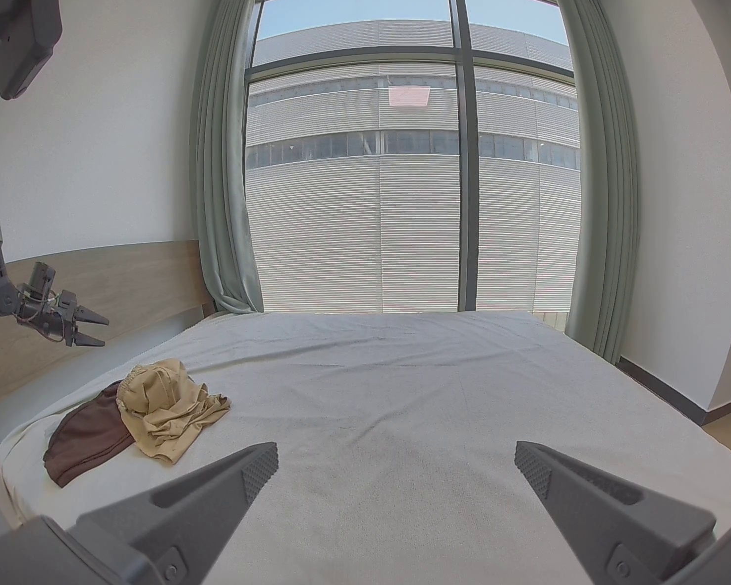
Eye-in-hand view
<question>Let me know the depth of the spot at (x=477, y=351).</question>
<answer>The z-distance from the camera to the spot at (x=477, y=351) is 852 mm.</answer>
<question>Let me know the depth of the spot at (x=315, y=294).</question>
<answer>The z-distance from the camera to the spot at (x=315, y=294) is 1658 mm.</answer>
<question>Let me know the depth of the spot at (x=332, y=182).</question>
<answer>The z-distance from the camera to the spot at (x=332, y=182) is 1534 mm.</answer>
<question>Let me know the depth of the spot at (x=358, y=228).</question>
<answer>The z-distance from the camera to the spot at (x=358, y=228) is 1568 mm.</answer>
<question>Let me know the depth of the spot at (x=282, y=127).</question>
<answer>The z-distance from the camera to the spot at (x=282, y=127) is 1507 mm.</answer>
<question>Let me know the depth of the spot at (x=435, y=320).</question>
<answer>The z-distance from the camera to the spot at (x=435, y=320) is 1273 mm.</answer>
